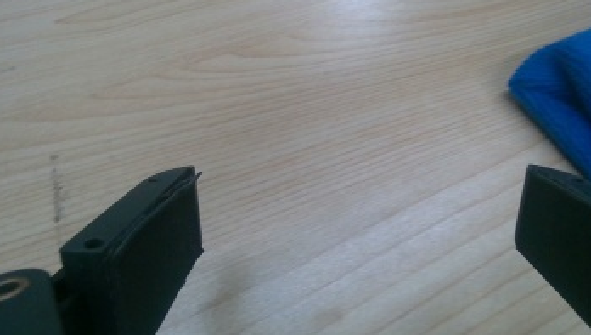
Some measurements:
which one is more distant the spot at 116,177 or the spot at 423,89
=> the spot at 423,89
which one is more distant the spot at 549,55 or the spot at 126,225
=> the spot at 549,55
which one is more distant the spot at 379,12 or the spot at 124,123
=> the spot at 379,12
